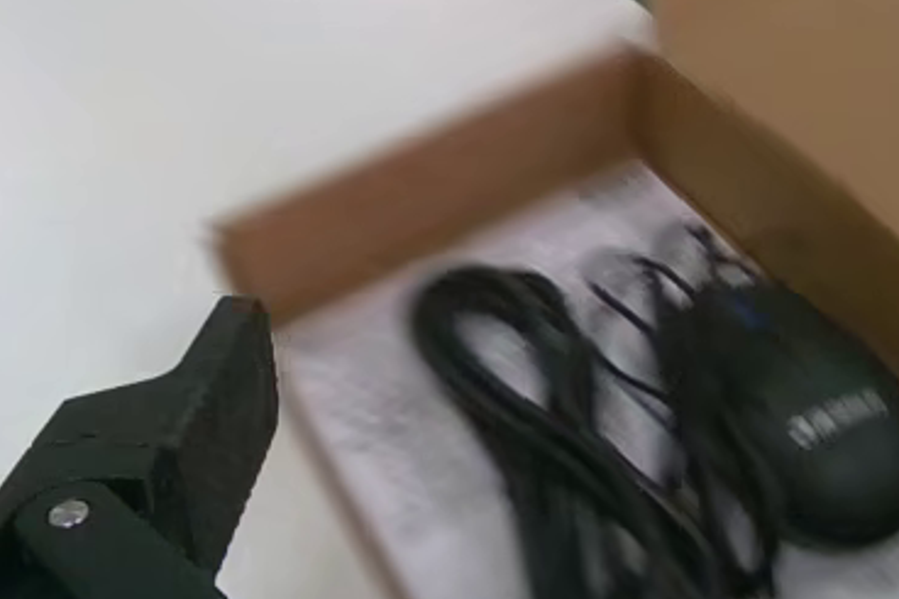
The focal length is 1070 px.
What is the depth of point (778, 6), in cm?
38.9
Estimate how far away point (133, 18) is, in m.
0.532
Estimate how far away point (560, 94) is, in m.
0.389
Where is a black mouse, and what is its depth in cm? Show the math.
Position in the image: (822, 419)
Endpoints: (729, 285), (890, 536)
Size in the image = √((890 - 729)² + (536 - 285)²) = 298 px
Real size ≈ 9.0 cm
Depth = focal length · real size / size in the image = 1070 · 9.0 / 298 = 32.3 cm
